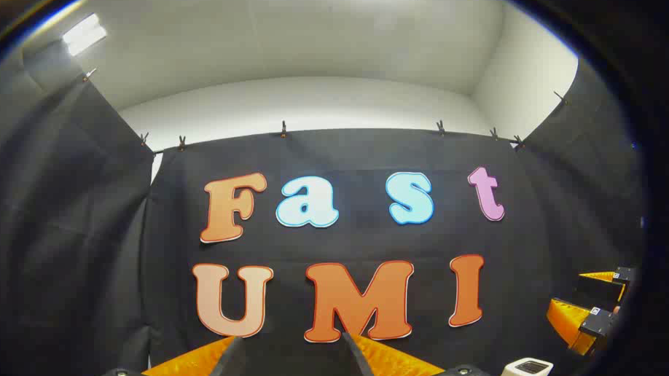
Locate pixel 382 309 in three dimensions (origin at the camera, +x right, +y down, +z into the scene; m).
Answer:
(0.151, 0.372, 0.551)

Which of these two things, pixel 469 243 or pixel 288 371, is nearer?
pixel 288 371

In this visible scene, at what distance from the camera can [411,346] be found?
0.467 m

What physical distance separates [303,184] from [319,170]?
0.093 m

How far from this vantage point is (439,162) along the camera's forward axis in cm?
87.4

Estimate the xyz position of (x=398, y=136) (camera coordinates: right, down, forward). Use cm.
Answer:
(28.8, -26.2, 98.1)

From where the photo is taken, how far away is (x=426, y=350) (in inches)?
17.76

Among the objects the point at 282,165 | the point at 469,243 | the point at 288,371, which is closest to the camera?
the point at 288,371

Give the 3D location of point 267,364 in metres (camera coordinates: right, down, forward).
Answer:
(-0.168, 0.572, 0.455)

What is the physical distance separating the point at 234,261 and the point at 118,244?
0.480 meters

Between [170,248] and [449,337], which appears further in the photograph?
[170,248]

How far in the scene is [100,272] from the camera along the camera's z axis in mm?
398

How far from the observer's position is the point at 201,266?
2.109 feet

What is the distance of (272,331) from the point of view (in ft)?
1.713

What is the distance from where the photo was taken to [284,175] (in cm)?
87.2

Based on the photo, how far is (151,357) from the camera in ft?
1.279

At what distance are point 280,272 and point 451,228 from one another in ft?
1.886

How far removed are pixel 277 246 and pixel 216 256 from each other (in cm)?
22.1

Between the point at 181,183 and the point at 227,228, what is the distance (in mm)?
403

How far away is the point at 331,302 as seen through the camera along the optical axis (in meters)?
0.573

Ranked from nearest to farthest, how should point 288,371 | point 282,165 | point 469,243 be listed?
1. point 288,371
2. point 469,243
3. point 282,165

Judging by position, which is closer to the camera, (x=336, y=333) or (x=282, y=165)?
(x=336, y=333)

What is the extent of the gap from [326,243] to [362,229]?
12.3 cm
